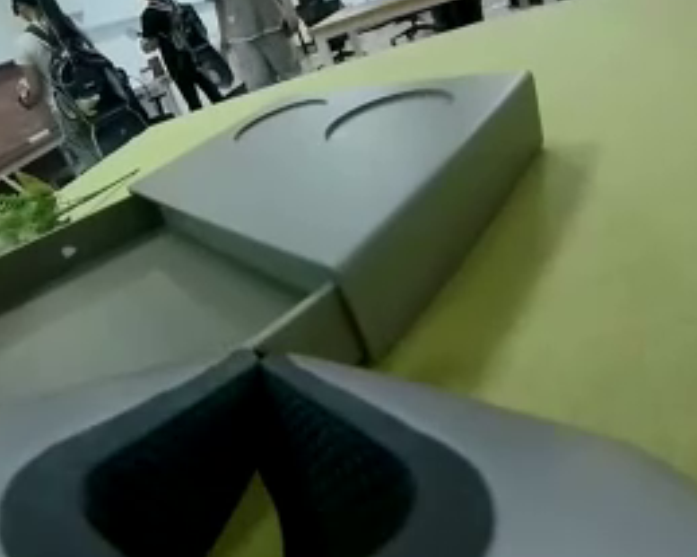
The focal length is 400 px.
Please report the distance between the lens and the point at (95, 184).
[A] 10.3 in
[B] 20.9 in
B
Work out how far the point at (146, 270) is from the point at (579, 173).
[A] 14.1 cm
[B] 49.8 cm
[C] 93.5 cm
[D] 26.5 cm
D
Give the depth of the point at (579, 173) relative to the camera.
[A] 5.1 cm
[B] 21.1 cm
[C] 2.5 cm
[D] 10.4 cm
B
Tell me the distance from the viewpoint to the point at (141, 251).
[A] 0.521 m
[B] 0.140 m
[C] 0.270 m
C
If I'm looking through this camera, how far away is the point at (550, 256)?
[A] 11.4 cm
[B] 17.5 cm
B
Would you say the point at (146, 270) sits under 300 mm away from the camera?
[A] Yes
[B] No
A
